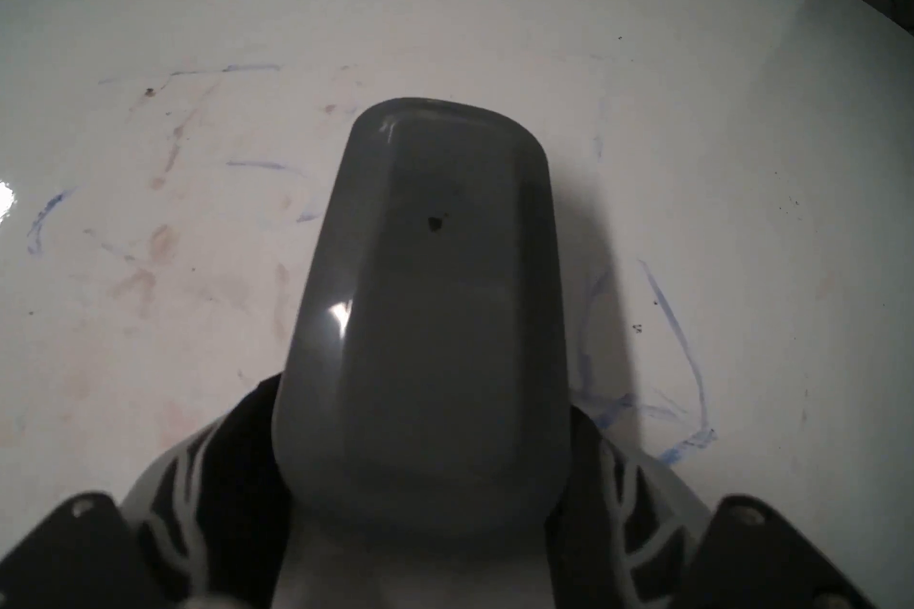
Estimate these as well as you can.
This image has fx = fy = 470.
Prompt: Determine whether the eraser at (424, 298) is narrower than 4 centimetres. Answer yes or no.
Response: no

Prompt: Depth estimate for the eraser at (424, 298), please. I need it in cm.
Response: 9.9

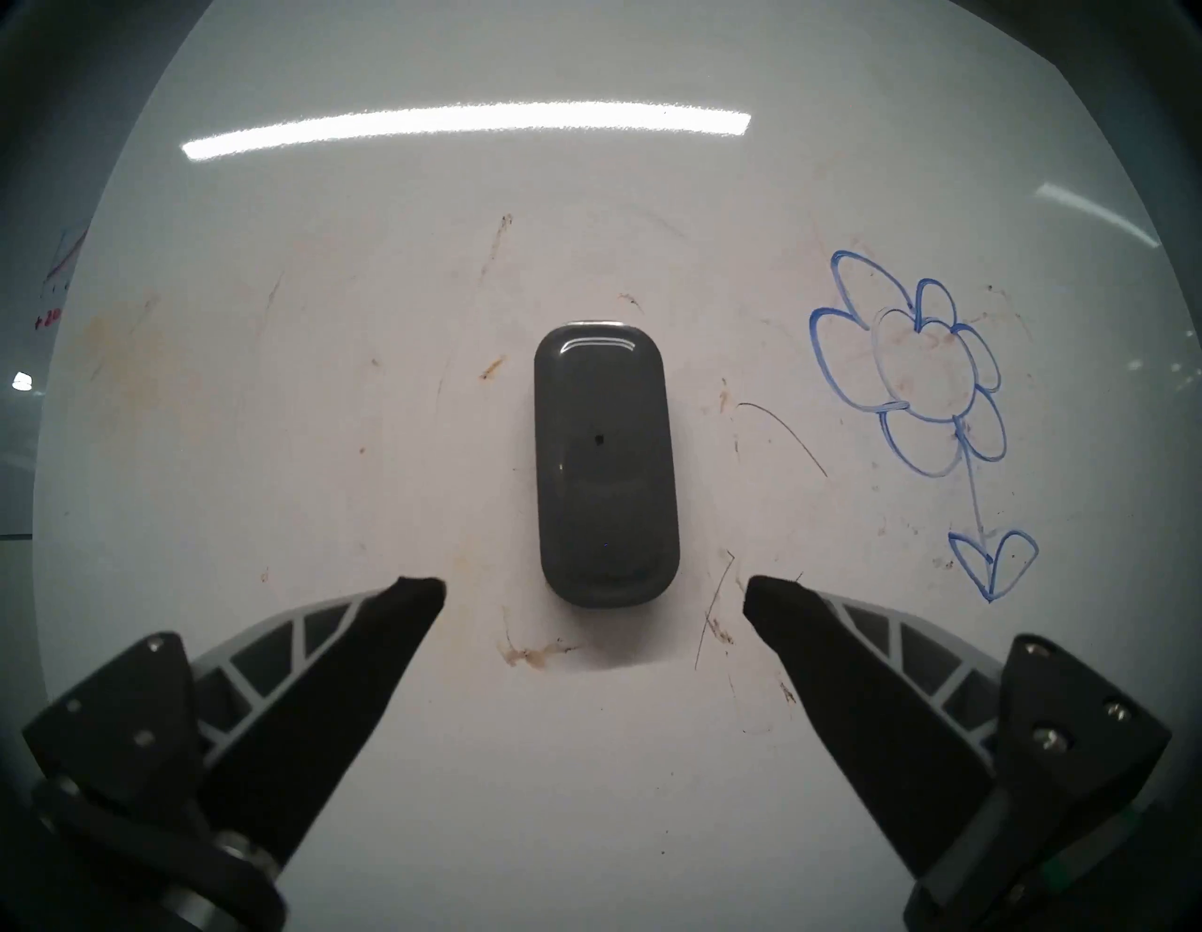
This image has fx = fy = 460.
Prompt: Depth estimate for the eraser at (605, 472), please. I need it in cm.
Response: 19.5

